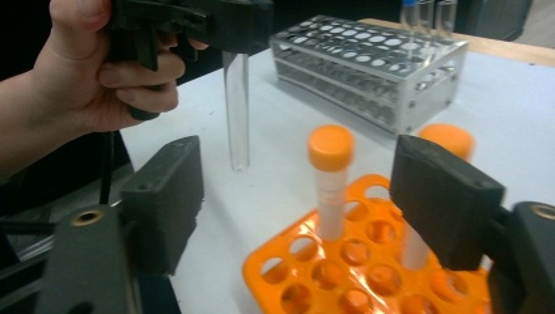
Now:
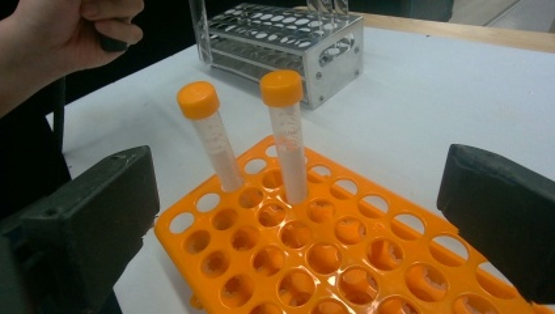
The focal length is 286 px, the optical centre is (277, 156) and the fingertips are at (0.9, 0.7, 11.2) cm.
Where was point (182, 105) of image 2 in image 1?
[312, 152]
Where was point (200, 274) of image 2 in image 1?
out of view
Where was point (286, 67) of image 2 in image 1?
[371, 91]
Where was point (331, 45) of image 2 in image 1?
[431, 72]
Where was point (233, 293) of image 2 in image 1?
out of view
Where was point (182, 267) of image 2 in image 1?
out of view
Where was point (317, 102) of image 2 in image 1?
[404, 132]
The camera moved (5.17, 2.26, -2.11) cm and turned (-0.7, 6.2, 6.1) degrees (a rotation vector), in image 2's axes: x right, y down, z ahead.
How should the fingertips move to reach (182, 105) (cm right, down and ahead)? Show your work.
Same point in image 1: (312, 152)
Lens distortion: small
Without the rotation = (312, 152) rotated by (0.7, -6.2, -6.1) degrees = (280, 147)
Shift in x = 280 - 182 = 98 px
Pixels from centre = 280 - 277 = 3 px
Depth = (focal length * move right - pixels from centre * move ahead) / shift = (286 * 5.17 - 3 * (-2.11)) / 98 = (1478.62 - (-6.33)) / 98 = 1484.95 / 98 = 15.2 cm
Right of the camera = (x - centre x) * depth / focal length = (182 - 277) * 15.2 / 286 = -5.0 cm
Down from the camera = (y - centre y) * depth / focal length = (105 - 156) * 15.2 / 286 = -2.7 cm
Offset = (right, down, depth) - fingertips = (-5.0, -2.7, 15.2) - (0.9, 0.7, 11.2) = (-5.9, -3.4, 4.0) cm
Between the fingers? no
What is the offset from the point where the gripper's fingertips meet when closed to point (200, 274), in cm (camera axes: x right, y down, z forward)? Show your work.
Same point in image 1: out of view, so can't triangulate
Depth ≈ 16.1 cm
Right of the camera = (x - centre x) * depth / focal length = (200 - 277) * 16.1 / 286 = -4.3 cm
Down from the camera = (y - centre y) * depth / focal length = (274 - 156) * 16.1 / 286 = 6.6 cm
Offset = (right, down, depth) - fingertips = (-4.3, 6.6, 16.1) - (0.9, 0.7, 11.2) = (-5.2, 5.9, 4.9) cm
Between the fingers? no
